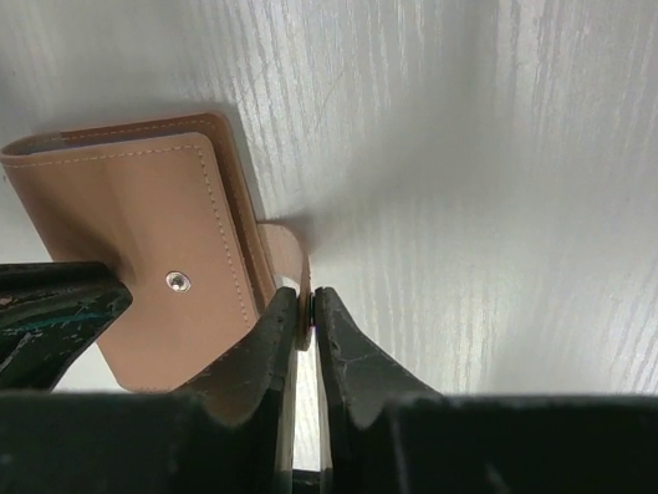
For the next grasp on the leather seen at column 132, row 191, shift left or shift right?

Left, I think.

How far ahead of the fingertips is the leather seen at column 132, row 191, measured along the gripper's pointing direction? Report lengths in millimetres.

That'd be 35 mm.

